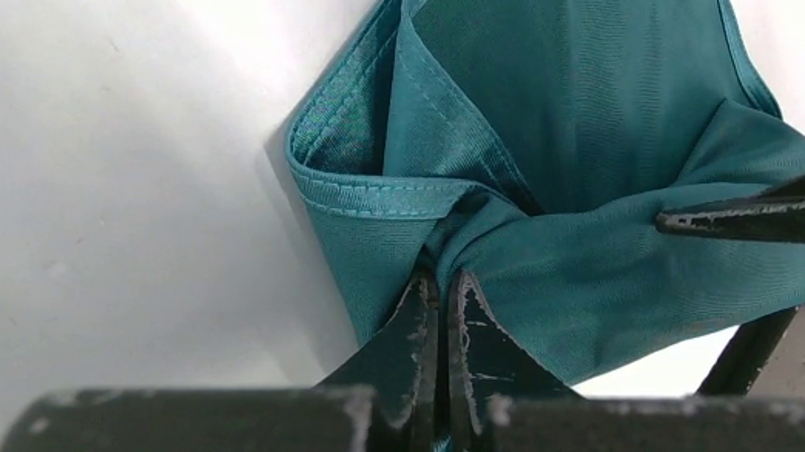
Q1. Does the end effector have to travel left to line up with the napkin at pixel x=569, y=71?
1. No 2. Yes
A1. 1

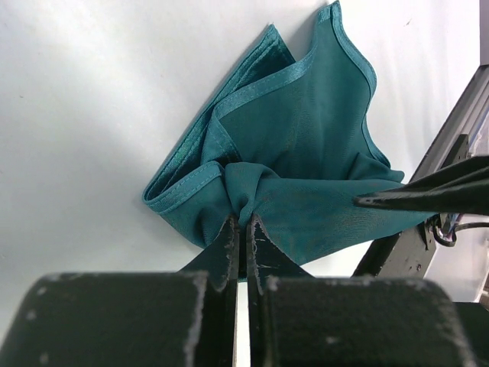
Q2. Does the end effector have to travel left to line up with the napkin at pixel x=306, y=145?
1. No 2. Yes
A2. 1

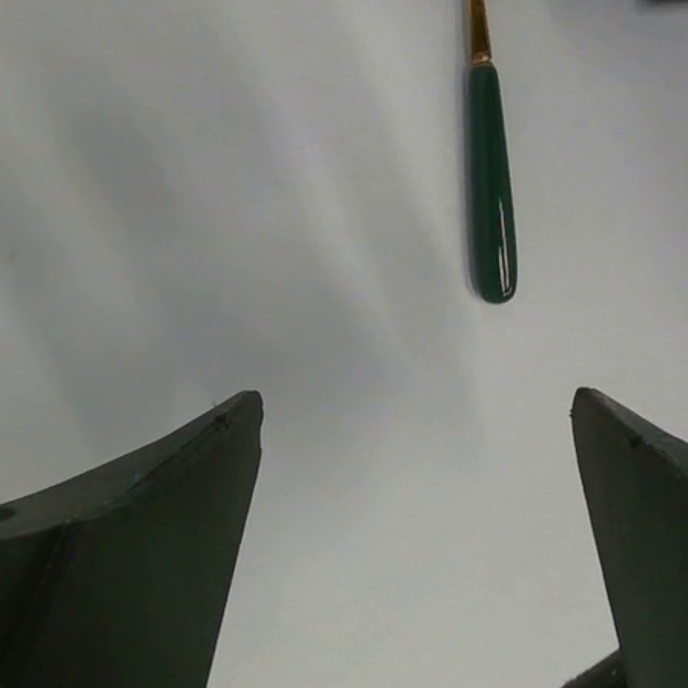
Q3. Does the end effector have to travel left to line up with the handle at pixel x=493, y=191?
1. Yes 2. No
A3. 2

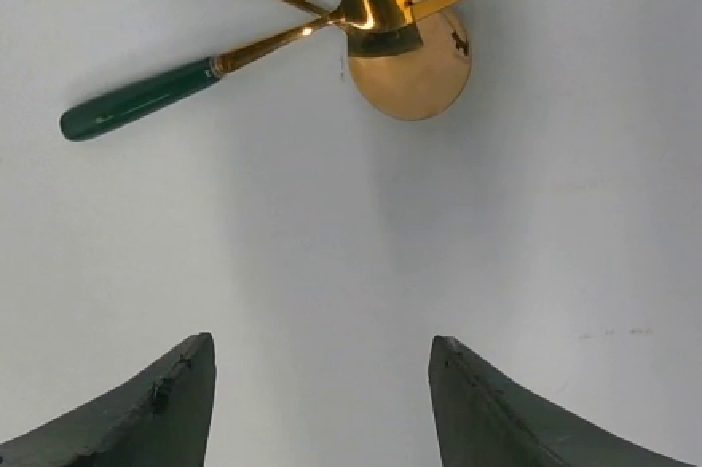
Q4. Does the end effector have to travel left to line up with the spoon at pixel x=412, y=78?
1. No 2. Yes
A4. 1

